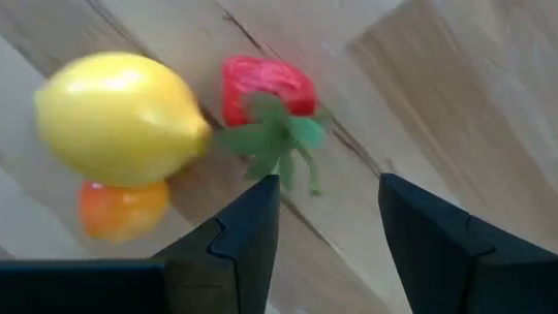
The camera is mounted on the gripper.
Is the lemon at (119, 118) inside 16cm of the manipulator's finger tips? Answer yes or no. Yes.
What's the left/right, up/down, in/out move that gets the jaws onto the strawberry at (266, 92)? 2.1cm left / 3.2cm up / 0.4cm back.
